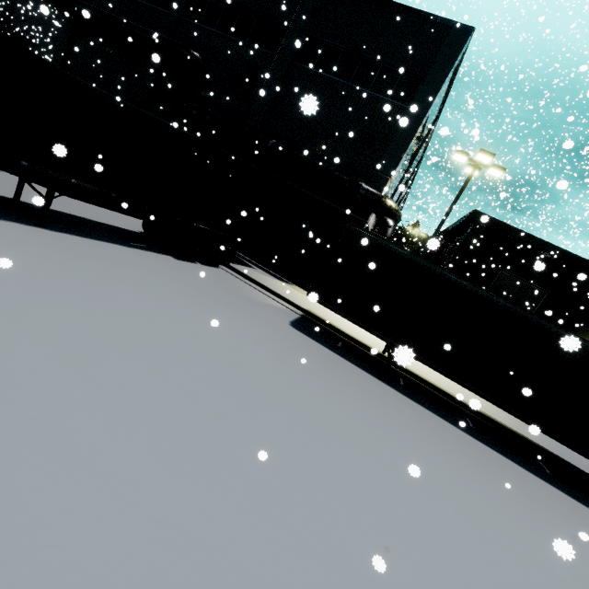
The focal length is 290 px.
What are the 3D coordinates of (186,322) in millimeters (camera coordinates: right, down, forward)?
(-2441, 634, 6648)

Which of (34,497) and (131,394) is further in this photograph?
(131,394)

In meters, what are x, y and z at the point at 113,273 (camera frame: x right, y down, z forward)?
(-4.39, -0.50, 7.16)

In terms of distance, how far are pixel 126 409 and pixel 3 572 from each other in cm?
176

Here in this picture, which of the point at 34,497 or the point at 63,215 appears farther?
the point at 63,215

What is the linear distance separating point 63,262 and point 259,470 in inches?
239

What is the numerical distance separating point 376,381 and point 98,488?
26.4ft

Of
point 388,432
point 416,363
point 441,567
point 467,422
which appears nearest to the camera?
point 441,567

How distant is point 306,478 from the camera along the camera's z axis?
13.5 ft

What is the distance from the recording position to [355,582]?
3.10m

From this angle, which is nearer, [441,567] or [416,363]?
[441,567]

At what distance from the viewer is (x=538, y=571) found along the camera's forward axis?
15.4 ft

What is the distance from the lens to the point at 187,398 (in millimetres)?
4402

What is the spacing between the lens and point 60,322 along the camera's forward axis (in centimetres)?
458

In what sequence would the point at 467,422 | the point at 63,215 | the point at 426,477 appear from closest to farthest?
the point at 426,477
the point at 63,215
the point at 467,422

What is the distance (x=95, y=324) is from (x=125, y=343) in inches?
25.4

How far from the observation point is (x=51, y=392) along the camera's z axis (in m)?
3.39

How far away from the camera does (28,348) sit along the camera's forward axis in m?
3.80

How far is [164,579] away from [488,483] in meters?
7.20

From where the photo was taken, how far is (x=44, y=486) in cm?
254

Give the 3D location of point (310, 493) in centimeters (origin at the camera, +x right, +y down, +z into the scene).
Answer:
(21, 263, 389)

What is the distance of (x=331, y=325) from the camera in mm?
12297

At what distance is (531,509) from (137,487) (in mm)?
8257
